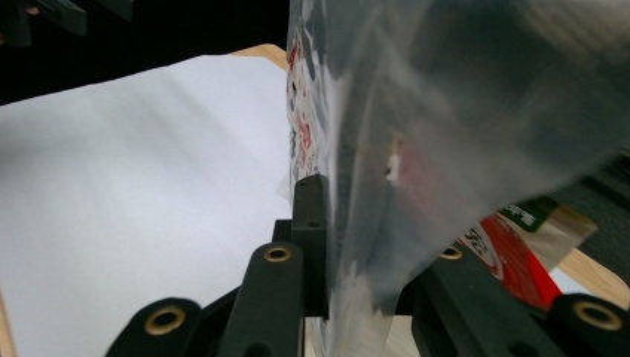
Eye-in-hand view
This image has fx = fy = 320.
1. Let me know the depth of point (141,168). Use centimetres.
44.3 cm.
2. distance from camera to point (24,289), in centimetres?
32.1 cm.
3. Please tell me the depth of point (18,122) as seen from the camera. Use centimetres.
47.9 cm.
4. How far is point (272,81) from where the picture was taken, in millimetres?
628 mm.
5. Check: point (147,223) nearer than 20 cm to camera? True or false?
False.
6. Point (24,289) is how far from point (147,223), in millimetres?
124 mm.
